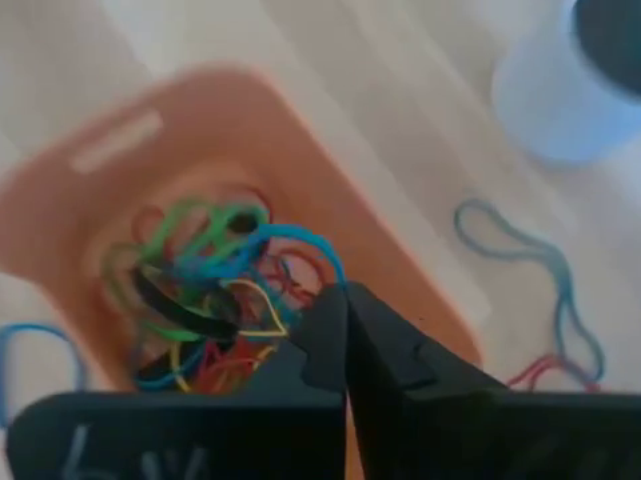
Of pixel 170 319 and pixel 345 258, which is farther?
pixel 345 258

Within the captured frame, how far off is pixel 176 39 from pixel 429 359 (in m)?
0.290

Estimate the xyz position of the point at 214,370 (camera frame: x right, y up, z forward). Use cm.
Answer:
(-5.6, -6.8, 22.4)

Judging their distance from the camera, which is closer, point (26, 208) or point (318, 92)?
point (26, 208)

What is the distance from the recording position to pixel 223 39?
0.966 feet

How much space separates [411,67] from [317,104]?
0.080m

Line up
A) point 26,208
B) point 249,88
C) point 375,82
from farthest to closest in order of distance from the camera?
point 375,82 → point 249,88 → point 26,208

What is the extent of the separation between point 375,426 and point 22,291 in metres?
0.237

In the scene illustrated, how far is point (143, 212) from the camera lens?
0.252 metres

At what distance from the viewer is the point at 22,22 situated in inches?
10.48

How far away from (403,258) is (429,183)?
0.115 meters

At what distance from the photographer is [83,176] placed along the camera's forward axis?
0.657ft

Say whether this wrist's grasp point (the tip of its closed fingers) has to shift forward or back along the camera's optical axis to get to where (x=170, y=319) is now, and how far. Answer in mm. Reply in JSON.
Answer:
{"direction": "forward", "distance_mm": 95}

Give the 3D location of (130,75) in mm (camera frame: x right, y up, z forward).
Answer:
(-124, 107, 274)

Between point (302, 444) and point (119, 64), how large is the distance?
30.2 centimetres

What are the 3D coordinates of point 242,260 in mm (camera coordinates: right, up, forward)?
(-41, -11, 227)

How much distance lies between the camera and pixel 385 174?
0.296 m

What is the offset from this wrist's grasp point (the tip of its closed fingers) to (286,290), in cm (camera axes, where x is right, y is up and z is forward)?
(-2.3, -1.1, 14.7)

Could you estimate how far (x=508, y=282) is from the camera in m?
0.297

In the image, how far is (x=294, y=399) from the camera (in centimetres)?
5.7

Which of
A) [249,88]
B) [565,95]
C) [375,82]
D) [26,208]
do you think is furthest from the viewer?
[375,82]

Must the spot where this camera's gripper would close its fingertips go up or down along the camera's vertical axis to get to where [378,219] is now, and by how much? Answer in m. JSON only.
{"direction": "up", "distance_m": 0.028}

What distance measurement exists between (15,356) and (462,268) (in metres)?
0.271

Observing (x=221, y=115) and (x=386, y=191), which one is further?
(x=386, y=191)

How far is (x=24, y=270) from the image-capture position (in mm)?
181

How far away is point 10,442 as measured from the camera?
3.3 cm

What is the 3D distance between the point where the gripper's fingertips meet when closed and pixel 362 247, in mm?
119
